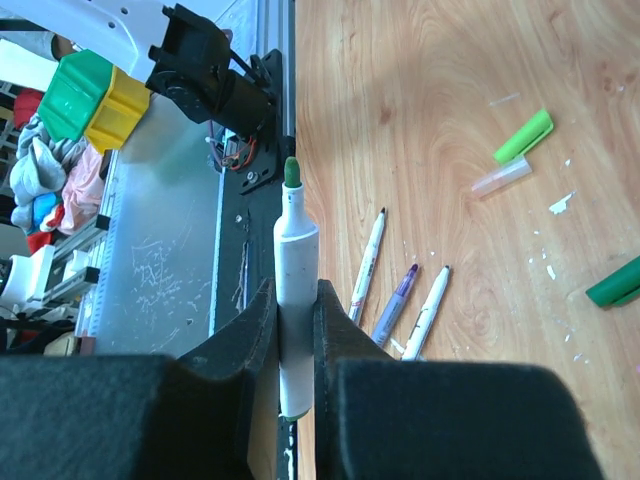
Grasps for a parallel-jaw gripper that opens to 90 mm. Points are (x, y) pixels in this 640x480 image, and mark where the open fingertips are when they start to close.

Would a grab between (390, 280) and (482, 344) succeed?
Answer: No

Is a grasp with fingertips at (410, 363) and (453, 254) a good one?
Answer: Yes

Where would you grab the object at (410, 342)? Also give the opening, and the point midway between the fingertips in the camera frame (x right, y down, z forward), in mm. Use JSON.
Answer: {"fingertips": [[414, 306], [447, 321]], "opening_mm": 27, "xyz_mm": [79, 53, 270]}

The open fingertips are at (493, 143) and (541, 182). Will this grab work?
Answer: Yes

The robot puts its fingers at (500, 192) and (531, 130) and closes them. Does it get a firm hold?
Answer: No

